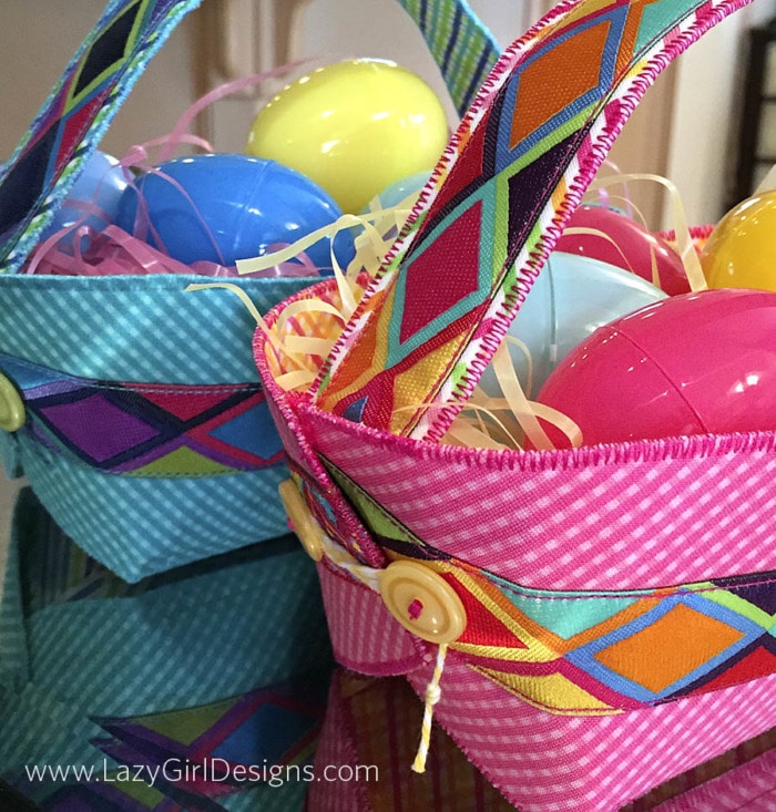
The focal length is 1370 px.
The vector from the pink plastic egg at [624, 246] to the yellow plastic egg at [353, 127] has a length of 0.105 metres.
The breadth of the yellow plastic egg at [353, 127] is about 0.044 metres.
The longest side of the blue plastic egg at [230, 209] is approximately 0.054 metres.
The image puts the pink plastic egg at [624, 246] at a depth of 0.325 metres.
